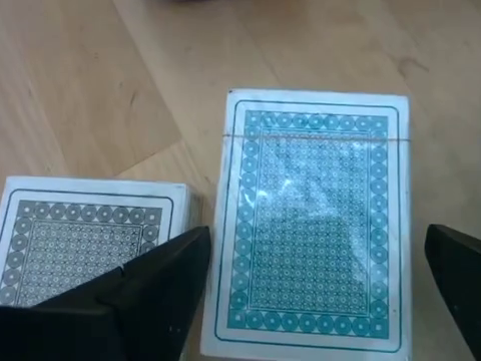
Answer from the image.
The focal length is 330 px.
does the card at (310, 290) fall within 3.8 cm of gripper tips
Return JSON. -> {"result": true}
